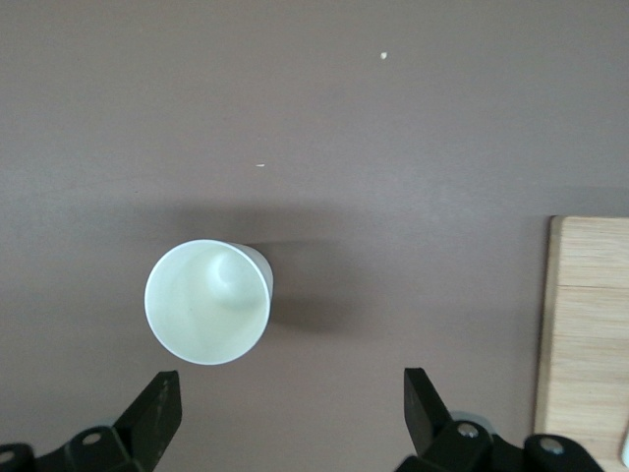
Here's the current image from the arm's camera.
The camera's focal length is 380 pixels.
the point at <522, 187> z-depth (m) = 0.29
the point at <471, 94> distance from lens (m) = 0.29
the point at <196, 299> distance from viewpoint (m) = 0.28
